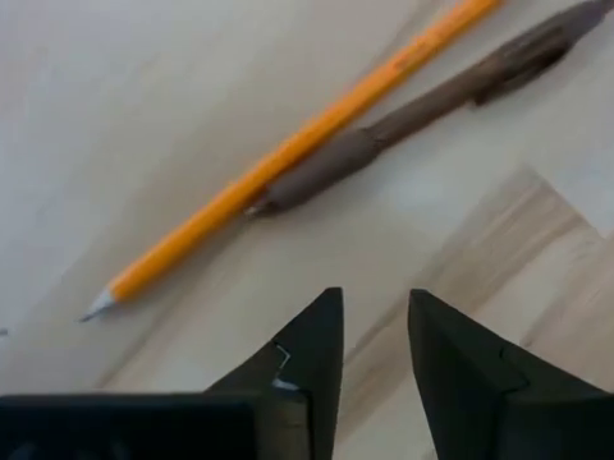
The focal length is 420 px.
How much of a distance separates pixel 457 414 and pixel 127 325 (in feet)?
0.338

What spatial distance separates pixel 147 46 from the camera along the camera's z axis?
0.430 ft

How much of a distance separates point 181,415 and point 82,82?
0.126 m

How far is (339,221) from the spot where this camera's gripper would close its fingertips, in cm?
3.5

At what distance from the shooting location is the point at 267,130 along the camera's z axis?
132 mm

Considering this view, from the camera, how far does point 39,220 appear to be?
13.1 centimetres

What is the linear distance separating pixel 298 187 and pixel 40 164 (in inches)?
3.09

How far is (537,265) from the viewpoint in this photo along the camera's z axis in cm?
13.6

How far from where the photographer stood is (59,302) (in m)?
0.132

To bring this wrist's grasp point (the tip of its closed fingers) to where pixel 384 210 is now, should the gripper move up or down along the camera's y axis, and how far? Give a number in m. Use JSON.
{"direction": "up", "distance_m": 0.027}

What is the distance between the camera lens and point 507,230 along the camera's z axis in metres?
0.135

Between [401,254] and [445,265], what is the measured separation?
1.6 centimetres

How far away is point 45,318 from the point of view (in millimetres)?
132

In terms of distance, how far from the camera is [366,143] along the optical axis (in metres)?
0.129

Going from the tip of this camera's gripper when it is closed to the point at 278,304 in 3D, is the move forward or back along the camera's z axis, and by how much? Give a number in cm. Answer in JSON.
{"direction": "forward", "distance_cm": 2.6}

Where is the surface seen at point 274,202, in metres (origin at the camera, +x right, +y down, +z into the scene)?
(-0.010, -0.008, 0.127)

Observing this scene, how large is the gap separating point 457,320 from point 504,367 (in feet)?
0.067

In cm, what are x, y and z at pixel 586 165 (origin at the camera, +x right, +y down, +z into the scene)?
(9.7, -2.2, 13.5)

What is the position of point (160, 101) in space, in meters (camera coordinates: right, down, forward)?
(-0.045, -0.040, 0.131)

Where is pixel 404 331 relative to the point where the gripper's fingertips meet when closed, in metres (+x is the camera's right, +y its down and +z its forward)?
(0.014, 0.013, 0.027)

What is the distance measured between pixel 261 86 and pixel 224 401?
113mm

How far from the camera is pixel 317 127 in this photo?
12.5 centimetres
